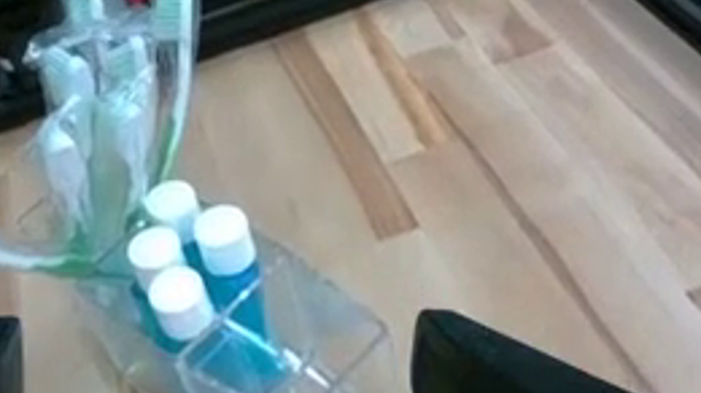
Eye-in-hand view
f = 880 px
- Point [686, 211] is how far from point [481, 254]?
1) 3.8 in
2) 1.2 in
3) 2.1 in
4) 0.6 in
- 1)
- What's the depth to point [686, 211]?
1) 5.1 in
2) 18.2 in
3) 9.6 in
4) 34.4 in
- 2)
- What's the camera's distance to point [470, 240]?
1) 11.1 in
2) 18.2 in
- 2)
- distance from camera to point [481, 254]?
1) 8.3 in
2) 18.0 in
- 2)
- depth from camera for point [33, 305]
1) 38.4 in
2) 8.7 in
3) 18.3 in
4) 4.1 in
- 3)
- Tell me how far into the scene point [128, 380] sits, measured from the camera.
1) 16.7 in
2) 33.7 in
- 1)
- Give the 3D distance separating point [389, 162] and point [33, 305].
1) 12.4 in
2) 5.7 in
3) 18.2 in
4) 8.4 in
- 4)
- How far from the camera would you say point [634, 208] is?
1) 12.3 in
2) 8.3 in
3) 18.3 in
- 3)
